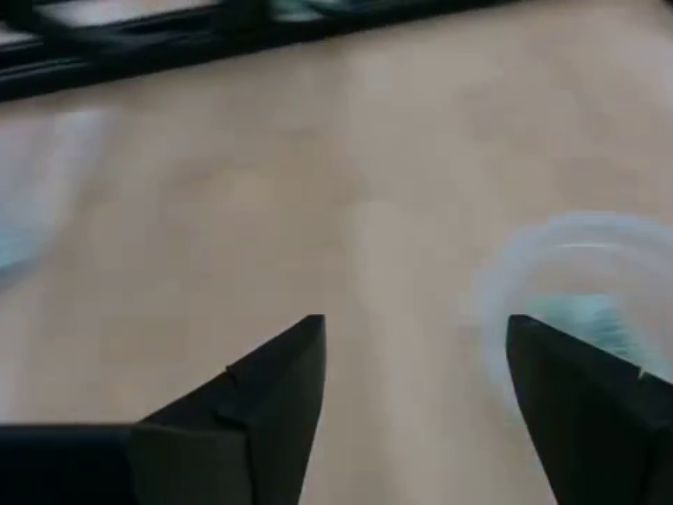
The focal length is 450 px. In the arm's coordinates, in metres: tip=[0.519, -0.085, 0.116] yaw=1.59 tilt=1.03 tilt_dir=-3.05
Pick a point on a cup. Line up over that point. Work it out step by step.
Cup: pixel (635, 330)
Spot straight below the gripper: (427, 452)
Gap right in the picture ≈ 0.101 m
Gap up in the picture ≈ 0.050 m
Picture right, in the arm's axes = (cos(yaw), sin(yaw)) = (cos(1.59), sin(1.59)) = (-0.019, 1.000)
Picture up, in the arm's axes = (-sin(yaw), cos(yaw)) = (-1.000, -0.019)
Move = gap right · picture right + gap up · picture up = 0.101 · (-0.019, 1.000) + 0.050 · (-1.000, -0.019) = (-0.052, 0.100) m
Goal = tip + move = (0.519, -0.085) + (-0.052, 0.100) = (0.467, 0.015) m
Length of the move = √((-0.052)² + 0.100²) = 0.113 m
Lined up already (within 0.02 m)? 0.113 ≥ 0.02, so no
